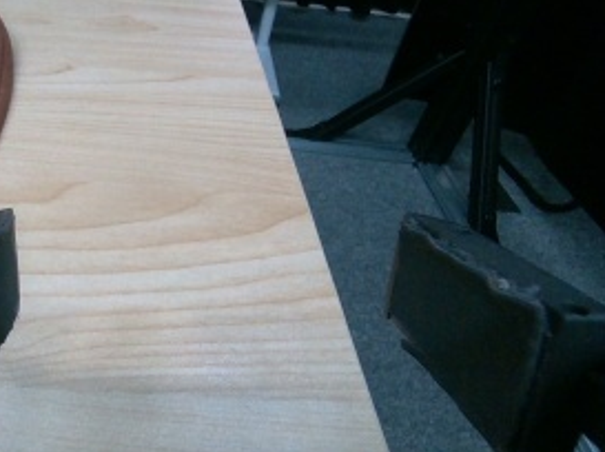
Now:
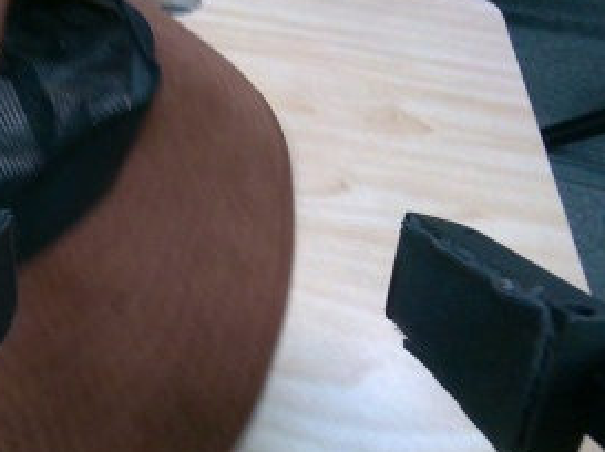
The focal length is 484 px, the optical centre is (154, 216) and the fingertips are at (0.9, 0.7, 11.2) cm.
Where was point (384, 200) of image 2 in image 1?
[108, 74]
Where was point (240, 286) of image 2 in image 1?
out of view
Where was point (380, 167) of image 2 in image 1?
[107, 52]
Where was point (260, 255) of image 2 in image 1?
out of view
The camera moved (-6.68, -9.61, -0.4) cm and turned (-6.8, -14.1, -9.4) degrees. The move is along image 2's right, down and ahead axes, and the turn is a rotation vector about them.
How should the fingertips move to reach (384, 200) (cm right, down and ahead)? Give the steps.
Same point in image 1: (108, 74)
Lens distortion: small
Corrected for the turn = (108, 74) rotated by (6.8, 14.1, 9.4) degrees = (258, 11)
Parallax in y = 11 − 200 = -189 px
Pixels from centre = 11 − 216 = -205 px
Depth = (focal length × move down − pixels from centre × move ahead) / parallax = (484 × (-9.61) − (-205) × (-0.4)) / (-189) = (-4651.24 − 82) / (-189) = -4733.24 / (-189) = 25.0 cm
Right of the camera = (x − centre x) × depth / focal length = (384 − 154) × 25.0 / 484 = 11.9 cm
Down from the camera = (y − centre y) × depth / focal length = (200 − 216) × 25.0 / 484 = -0.8 cm
From the fingertips = (right, down, depth) − fingertips = (11.9, -0.8, 25.0) − (0.9, 0.7, 11.2) = (11.0, -1.5, 13.8) cm
Between the fingers? no
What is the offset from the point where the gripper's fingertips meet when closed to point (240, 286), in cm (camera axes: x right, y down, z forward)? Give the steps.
Same point in image 1: out of view, so can't triangulate
Estimated depth ≈ 20.5 cm
Right of the camera = (x − centre x) × depth / focal length = (240 − 154) × 20.5 / 484 = 3.6 cm
Down from the camera = (y − centre y) × depth / focal length = (286 − 216) × 20.5 / 484 = 3.0 cm
From the fingertips = (right, down, depth) − fingertips = (3.6, 3.0, 20.5) − (0.9, 0.7, 11.2) = (2.7, 2.3, 9.3) cm
Between the fingers? no
